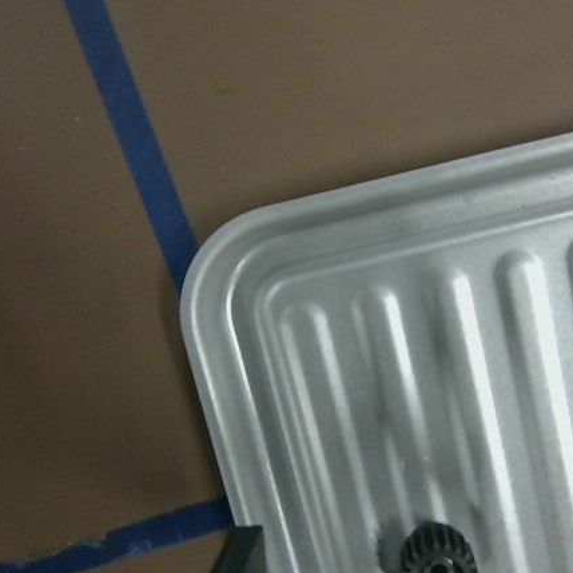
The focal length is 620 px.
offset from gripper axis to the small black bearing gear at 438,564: 0.2 inches right; 0.5 inches down.
